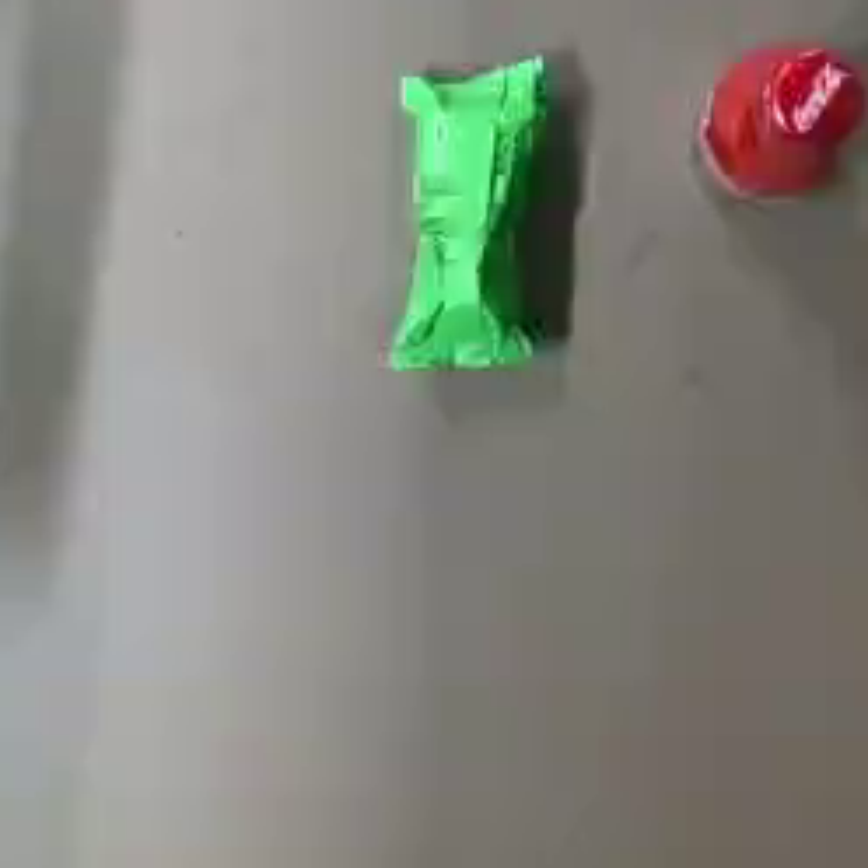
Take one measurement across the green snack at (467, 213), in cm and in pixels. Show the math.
True size: about 11.7 cm
Edges: (461, 364), (474, 78)
Apparent size = sqrt((474 - 461)^2 + (364 - 78)^2) = 286 px
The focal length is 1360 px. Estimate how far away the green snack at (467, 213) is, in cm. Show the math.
Distance = focal length * true size / apparent size = 1360 * 11.7 / 286 = 55.6 cm
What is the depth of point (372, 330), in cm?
57.9
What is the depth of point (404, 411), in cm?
58.4
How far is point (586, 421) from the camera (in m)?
0.585
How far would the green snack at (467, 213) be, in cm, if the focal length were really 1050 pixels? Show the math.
Distance = focal length * true size / apparent size = 1050 * 11.7 / 286 = 43.0 cm
